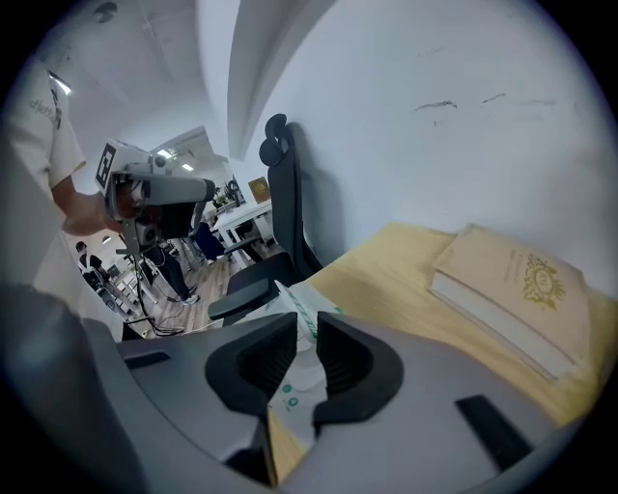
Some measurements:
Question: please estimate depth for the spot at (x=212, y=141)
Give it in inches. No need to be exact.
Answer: 66

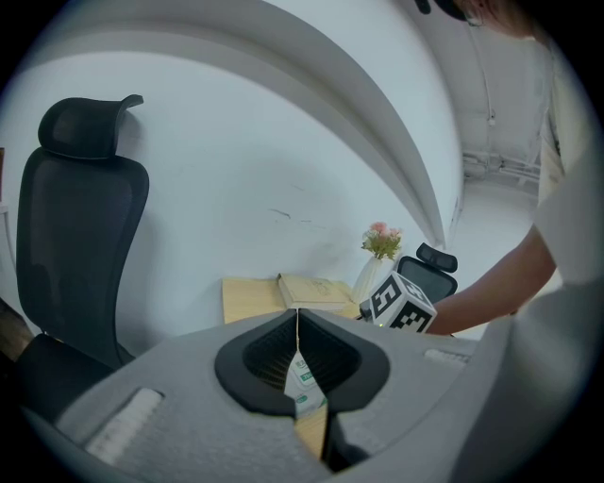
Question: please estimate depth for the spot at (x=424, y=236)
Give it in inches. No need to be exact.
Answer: 54

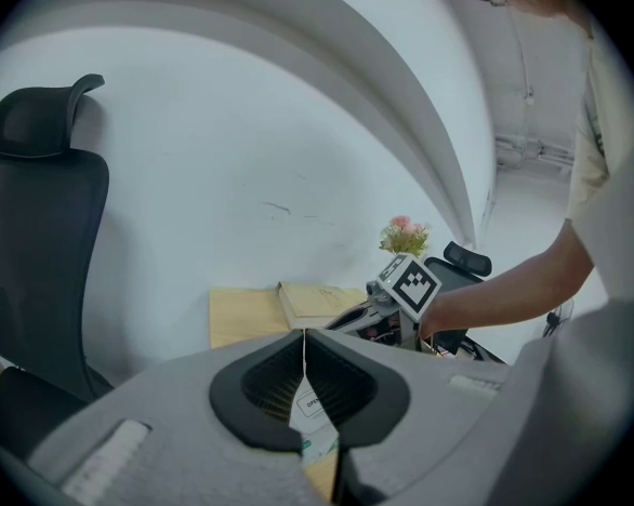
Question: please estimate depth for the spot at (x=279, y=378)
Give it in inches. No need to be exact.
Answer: 3

